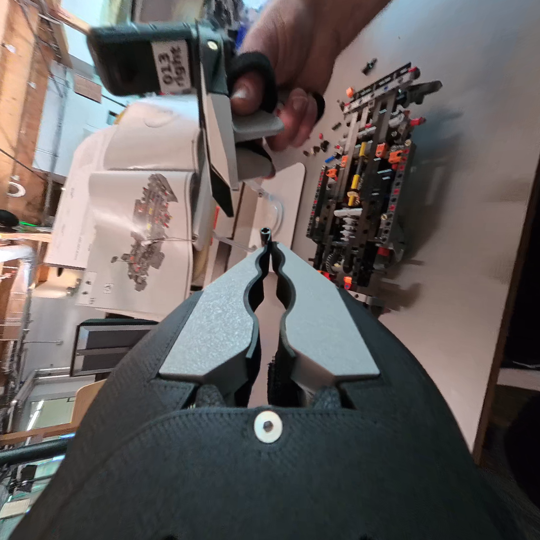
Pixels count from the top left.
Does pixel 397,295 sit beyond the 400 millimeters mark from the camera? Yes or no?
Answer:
No
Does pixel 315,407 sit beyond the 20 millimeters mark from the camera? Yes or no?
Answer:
Yes
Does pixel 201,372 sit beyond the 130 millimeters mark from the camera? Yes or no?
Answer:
No
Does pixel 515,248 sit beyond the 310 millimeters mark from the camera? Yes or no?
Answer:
No
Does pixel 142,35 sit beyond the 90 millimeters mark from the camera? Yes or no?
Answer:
Yes
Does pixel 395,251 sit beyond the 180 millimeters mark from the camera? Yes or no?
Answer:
Yes
